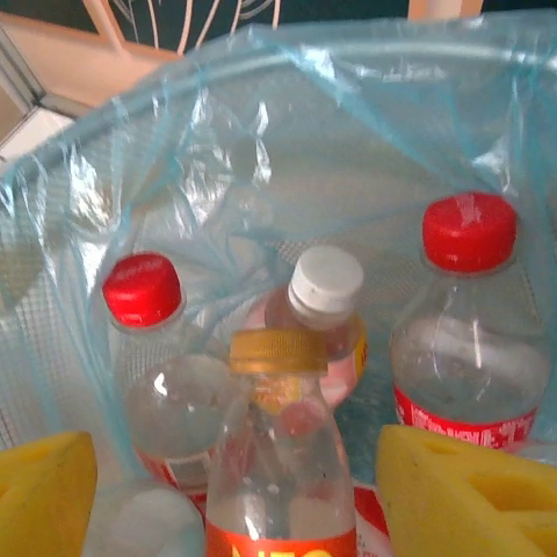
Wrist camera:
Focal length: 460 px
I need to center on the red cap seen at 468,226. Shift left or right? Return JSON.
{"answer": "right"}
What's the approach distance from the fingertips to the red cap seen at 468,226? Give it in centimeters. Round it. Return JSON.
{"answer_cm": 8}
